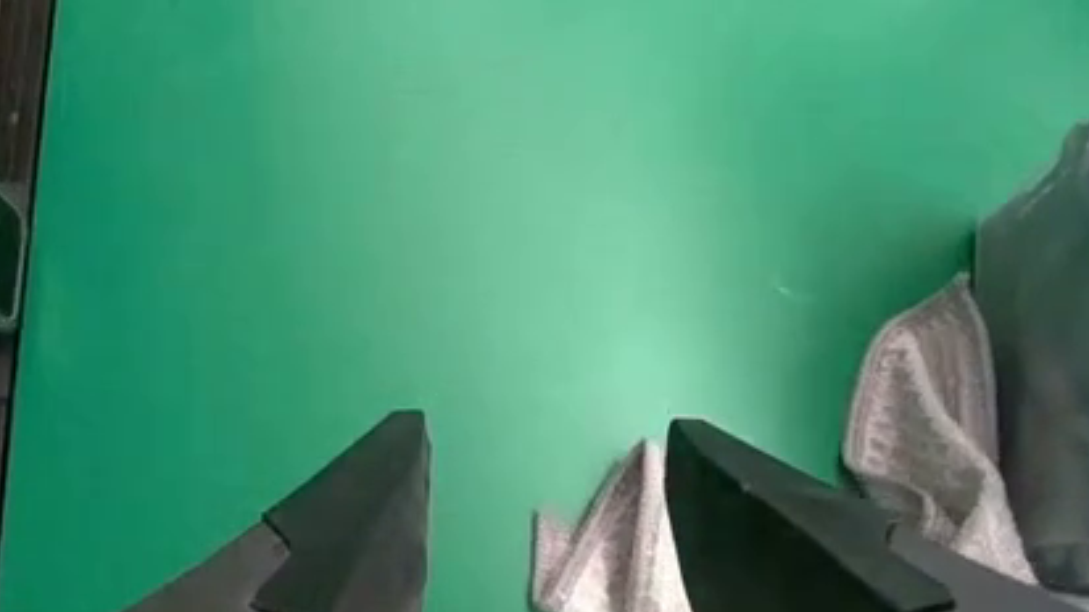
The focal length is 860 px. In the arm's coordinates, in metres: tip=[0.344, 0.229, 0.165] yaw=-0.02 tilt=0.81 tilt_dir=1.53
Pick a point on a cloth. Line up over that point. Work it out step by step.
Cloth: pixel (607, 589)
Going straight down, the gripper lands at: (483, 600)
Offset right in the image ≈ 0.037 m
Offset up in the image ≈ 0.003 m
Image right, in the arm's axes = (cos(yaw), sin(yaw)) = (cos(-0.02), sin(-0.02)) = (1.000, -0.020)
Image up, in the arm's axes = (-sin(yaw), cos(yaw)) = (0.020, 1.000)
Move = offset right × image right + offset up × image up = 0.037 × (1.000, -0.020) + 0.003 × (0.020, 1.000) = (0.037, 0.002) m
Target = tip + move = (0.344, 0.229) + (0.037, 0.002) = (0.381, 0.231) m
Distance to move = √(0.037² + 0.002²) = 0.037 m
Lined up already (within 0.02 m)? 0.037 ≥ 0.02, so no
